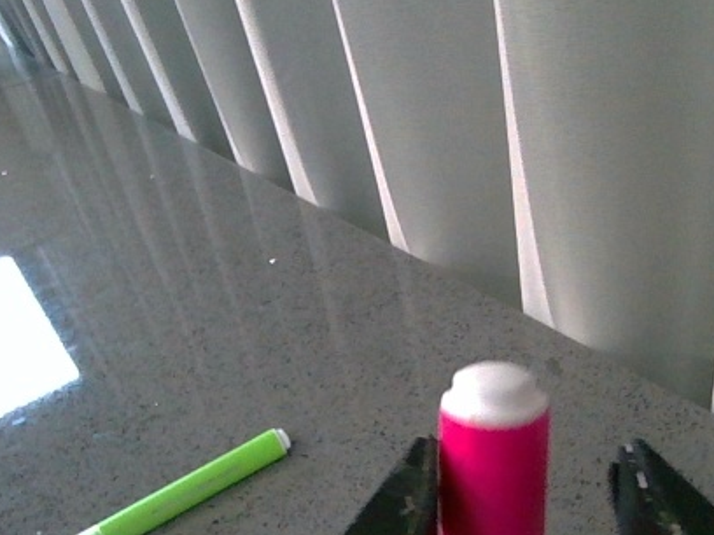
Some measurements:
- how far to strafe and how far to raise or lower to aim at the green marker
Use cm. Tell me briefly.
- You point straight at the green marker after moving 16 cm left and 19 cm down.
- What advance is still needed to bring the fingertips level with the green marker in cm? Tell me briefly.
- Looking down the gripper's axis, the fingertips are behind the green marker by 17 cm.
